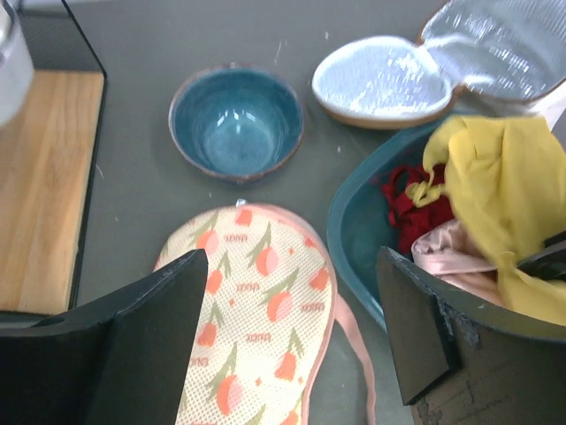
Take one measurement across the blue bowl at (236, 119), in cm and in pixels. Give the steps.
Actual span ~ 14.1 cm
Edges: (171, 101), (299, 143)
Span in pixels = sqrt((299 - 171)**2 + (143 - 101)**2) = 135 px
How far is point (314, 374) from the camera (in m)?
0.30
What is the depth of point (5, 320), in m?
0.31
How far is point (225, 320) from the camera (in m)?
0.32
